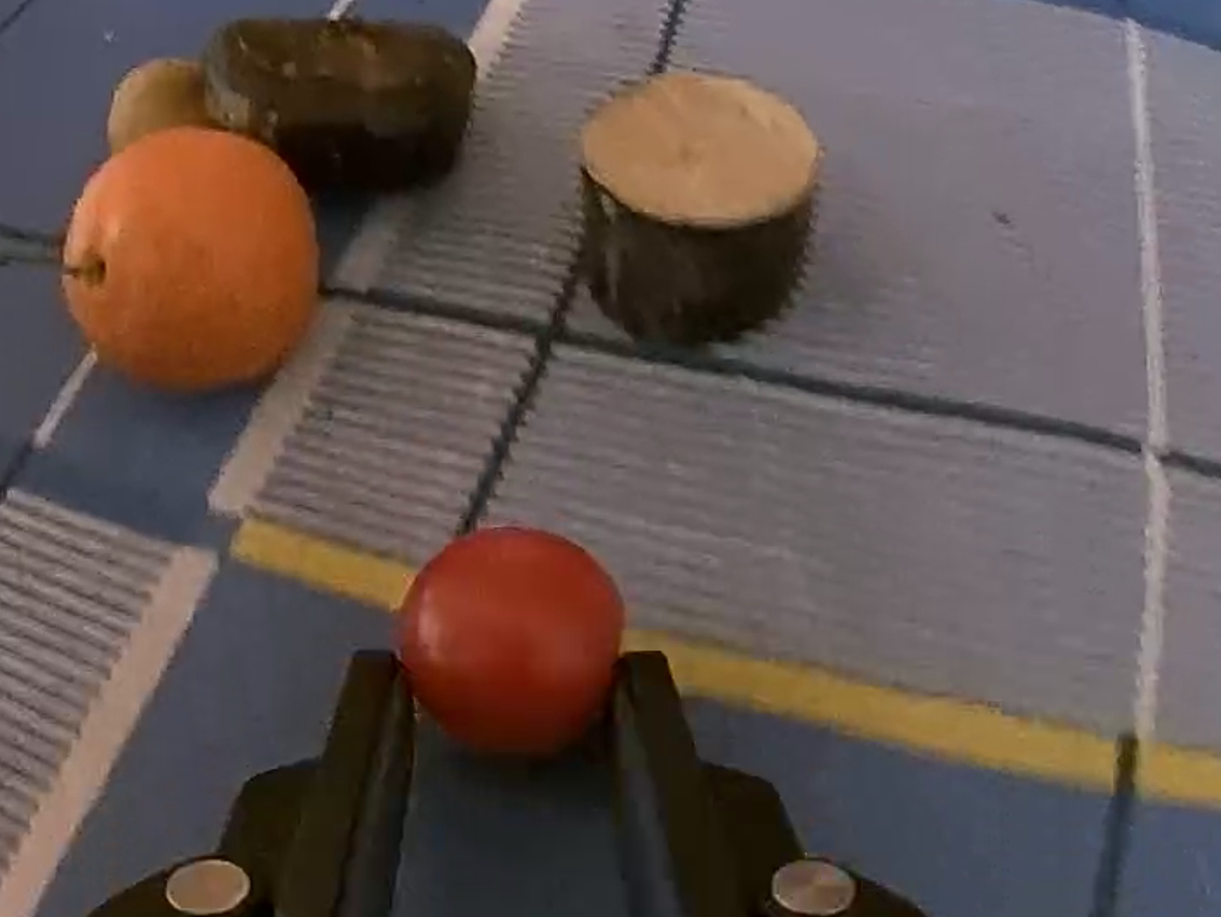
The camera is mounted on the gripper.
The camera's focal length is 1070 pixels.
Which is nearer to bumping into the bottom border of the picture: the red tomato at (513,623) or the small yellow fruit at (157,96)?
A) the red tomato
B) the small yellow fruit
A
If the red tomato at (513,623) were turned to face the small yellow fruit at (157,96), would it be facing to the right or left in the photo?
A) right
B) left
B
Discarding the one that sits higher in the picture, which of the red tomato at (513,623) or the small yellow fruit at (157,96) is kept?
A) the small yellow fruit
B) the red tomato
B
If the gripper always grabs whichever remaining object is closest to the camera, would it grab the red tomato at (513,623) earlier than the small yellow fruit at (157,96)?
A) yes
B) no
A
Suppose the picture is reflected across a vertical line. Would the small yellow fruit at (157,96) then sit to the left or right of the red tomato at (513,623)?
A) right
B) left
A
